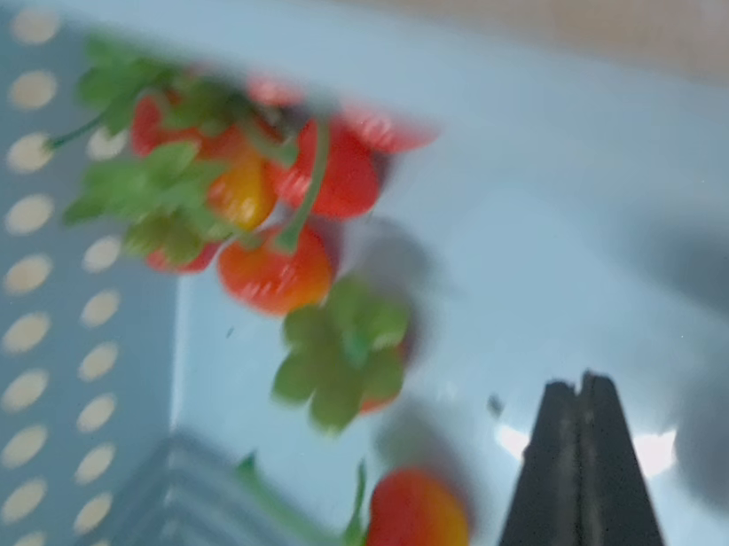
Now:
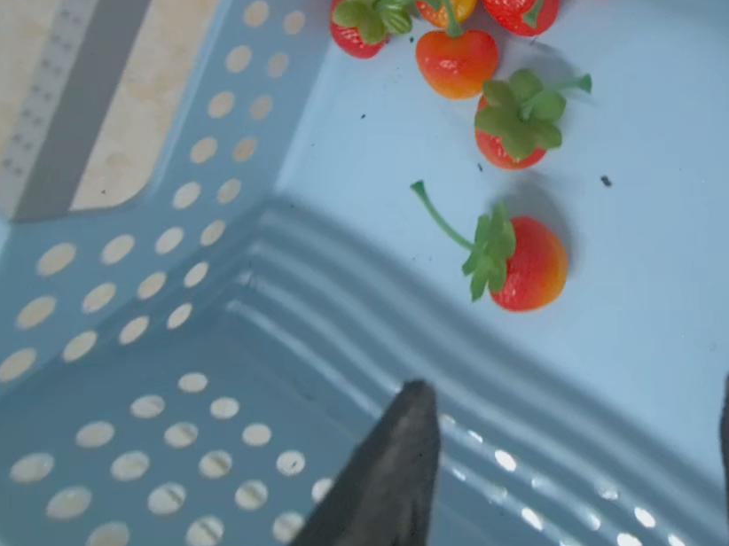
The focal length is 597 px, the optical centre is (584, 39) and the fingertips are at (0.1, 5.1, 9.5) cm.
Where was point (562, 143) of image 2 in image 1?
[426, 362]
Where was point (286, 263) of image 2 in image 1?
[205, 512]
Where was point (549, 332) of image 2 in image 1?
out of view
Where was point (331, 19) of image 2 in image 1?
[134, 244]
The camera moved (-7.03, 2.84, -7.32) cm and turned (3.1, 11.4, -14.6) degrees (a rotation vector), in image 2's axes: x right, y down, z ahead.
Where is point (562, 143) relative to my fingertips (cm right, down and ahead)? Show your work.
Same point in image 1: (426, 362)
Lens distortion: small
Corrected for the turn = (426, 362) rotated by (-3.1, -11.4, 14.6) degrees = (190, 364)
Shift in x = 190 - 562 = -372 px
Pixels from centre = 190 - 584 = -394 px
Depth = (focal length * move right - pixels from centre * move ahead) / shift = (597 * (-7.03) - (-394) * (-7.32)) / (-372) = (-4196.91 - 2884.08) / (-372) = -7080.99 / (-372) = 19.0 cm
Right of the camera ≈ -0.7 cm
Down from the camera ≈ 3.1 cm
From the fingertips = (right, down, depth) - fingertips = (-0.7, 3.1, 19.0) - (0.1, 5.1, 9.5) = (-0.8, -2.0, 9.5) cm
Would closing now pinch that exact spot? no
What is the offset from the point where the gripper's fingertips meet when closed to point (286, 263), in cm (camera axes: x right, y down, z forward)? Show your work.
Same point in image 1: (205, 512)
Lens distortion: small
Corrected for the turn = (205, 512) rotated by (-3.1, -11.4, 14.6) degrees = (-164, 512)
Shift in x = -164 - 286 = -450 px
Pixels from centre = -164 - 584 = -748 px
Depth = (focal length * move right - pixels from centre * move ahead) / shift = (597 * (-7.03) - (-748) * (-7.32)) / (-450) = (-4196.91 - 5475.36) / (-450) = -9672.27 / (-450) = 21.5 cm
Right of the camera ≈ -10.7 cm
Down from the camera ≈ 7.5 cm
From the fingertips = (right, down, depth) - fingertips = (-10.7, 7.5, 21.5) - (0.1, 5.1, 9.5) = (-10.8, 2.4, 12.0) cm
Would closing now pinch that exact spot? no
